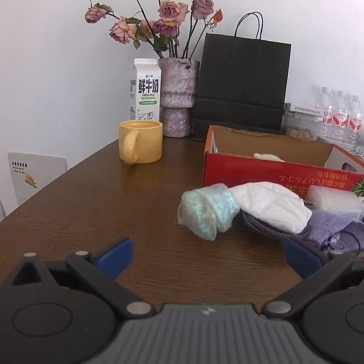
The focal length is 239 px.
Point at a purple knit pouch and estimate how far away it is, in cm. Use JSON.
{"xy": [335, 228], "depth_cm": 26.0}
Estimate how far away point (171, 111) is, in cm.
68.6
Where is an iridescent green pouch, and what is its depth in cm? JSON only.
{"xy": [209, 210], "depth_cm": 25.3}
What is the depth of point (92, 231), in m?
0.262
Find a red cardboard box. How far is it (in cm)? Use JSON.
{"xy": [290, 173], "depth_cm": 35.6}
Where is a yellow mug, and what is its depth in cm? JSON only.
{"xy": [140, 140], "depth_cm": 46.0}
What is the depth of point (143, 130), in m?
0.454
